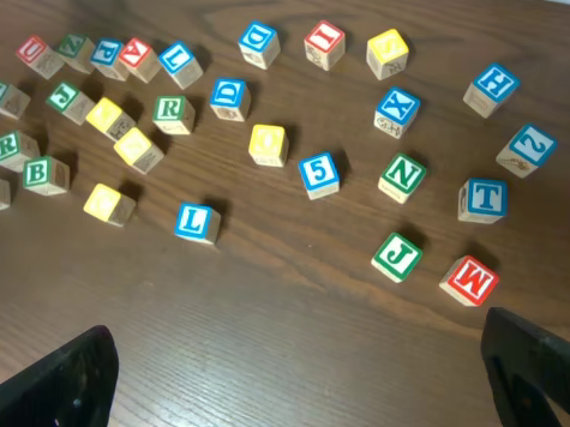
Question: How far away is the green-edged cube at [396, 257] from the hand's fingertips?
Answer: 0.245 m

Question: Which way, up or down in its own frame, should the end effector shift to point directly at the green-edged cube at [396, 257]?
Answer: down

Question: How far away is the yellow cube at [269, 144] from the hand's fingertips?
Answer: 0.287 m

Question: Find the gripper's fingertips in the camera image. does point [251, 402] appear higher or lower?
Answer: lower

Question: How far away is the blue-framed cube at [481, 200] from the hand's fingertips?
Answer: 0.283 m

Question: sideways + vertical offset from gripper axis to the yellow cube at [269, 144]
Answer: left by 0.019 m / down by 0.025 m

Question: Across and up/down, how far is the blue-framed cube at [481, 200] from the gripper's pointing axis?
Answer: right by 0.160 m / down by 0.057 m

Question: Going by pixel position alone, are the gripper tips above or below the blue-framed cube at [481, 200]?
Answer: below

